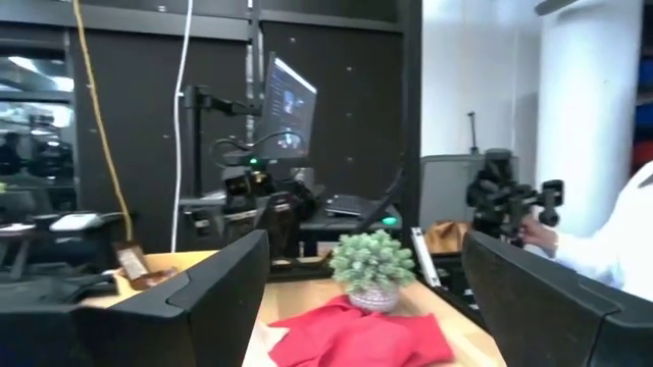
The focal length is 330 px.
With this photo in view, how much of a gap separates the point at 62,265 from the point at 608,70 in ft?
12.219

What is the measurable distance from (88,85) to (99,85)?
0.064 metres

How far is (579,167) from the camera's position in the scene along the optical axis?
7.047 ft

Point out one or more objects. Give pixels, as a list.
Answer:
- white sleeve (612, 254)

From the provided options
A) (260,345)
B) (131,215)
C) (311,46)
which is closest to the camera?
(260,345)

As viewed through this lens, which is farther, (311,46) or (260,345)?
(311,46)

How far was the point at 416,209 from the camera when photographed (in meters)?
0.820

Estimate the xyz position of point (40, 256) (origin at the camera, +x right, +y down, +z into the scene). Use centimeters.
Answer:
(-186.9, 45.2, 211.0)

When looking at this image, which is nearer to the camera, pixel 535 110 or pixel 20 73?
pixel 20 73

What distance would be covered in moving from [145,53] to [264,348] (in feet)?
7.291

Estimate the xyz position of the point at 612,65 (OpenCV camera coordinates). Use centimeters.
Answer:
(175.9, -75.0, 202.9)

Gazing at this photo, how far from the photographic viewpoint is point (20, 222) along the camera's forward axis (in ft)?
5.245

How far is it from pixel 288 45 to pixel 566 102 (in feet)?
6.351

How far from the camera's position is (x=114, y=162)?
2.112 m

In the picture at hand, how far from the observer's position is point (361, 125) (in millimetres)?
2454

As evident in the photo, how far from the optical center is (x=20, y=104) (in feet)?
7.184

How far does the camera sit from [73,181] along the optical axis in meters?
2.247

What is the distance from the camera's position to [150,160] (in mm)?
2127
